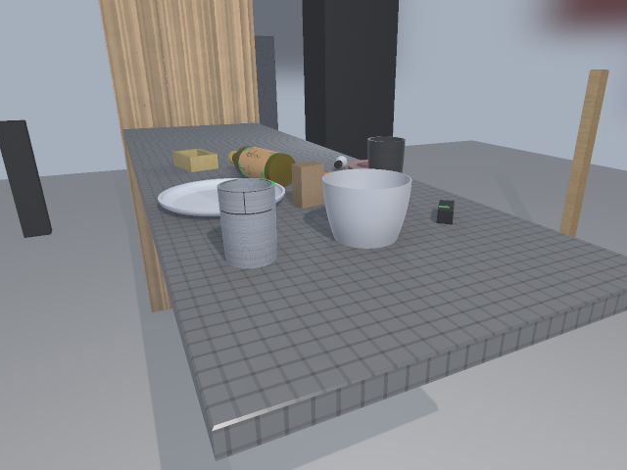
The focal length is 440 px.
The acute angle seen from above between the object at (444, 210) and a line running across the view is 72 deg.
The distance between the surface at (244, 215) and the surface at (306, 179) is 24.6 cm.
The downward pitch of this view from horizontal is 21 deg.
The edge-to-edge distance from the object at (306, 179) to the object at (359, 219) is 10.2 cm.
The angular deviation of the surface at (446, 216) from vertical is 0 deg.
